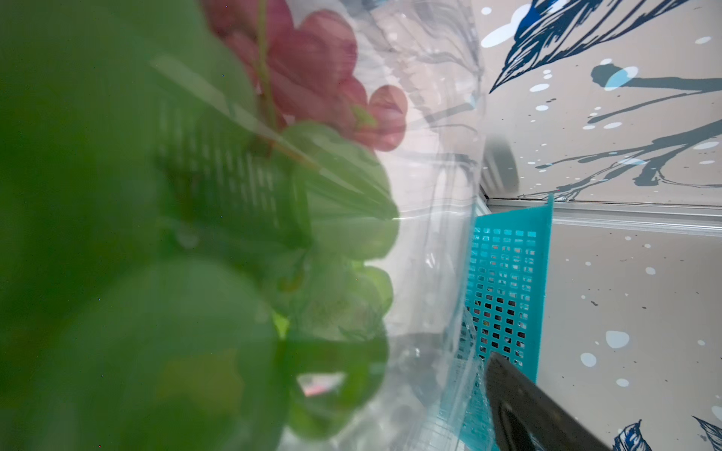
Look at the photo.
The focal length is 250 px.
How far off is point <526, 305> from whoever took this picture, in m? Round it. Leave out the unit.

0.31

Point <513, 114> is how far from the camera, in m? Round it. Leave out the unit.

0.30

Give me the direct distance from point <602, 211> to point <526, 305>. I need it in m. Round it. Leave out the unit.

0.38

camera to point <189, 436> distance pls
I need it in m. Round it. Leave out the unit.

0.07

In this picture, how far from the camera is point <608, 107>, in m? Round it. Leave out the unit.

0.26

